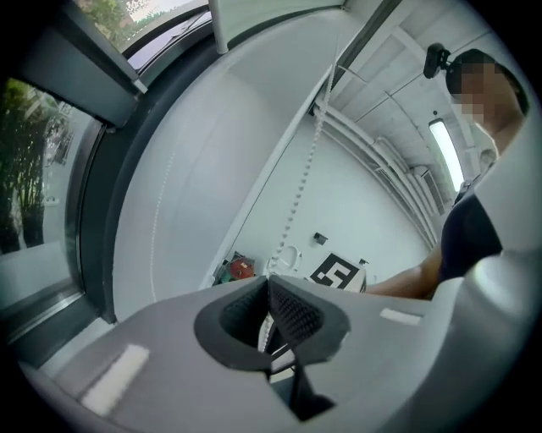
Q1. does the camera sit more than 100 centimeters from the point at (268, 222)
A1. yes

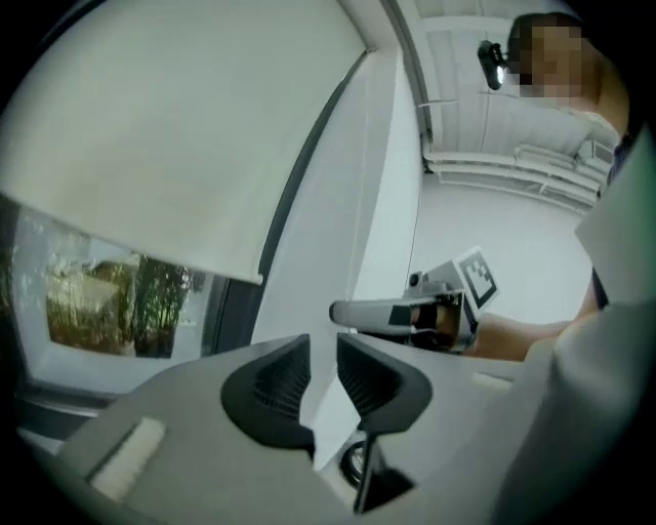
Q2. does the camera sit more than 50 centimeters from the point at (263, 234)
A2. no

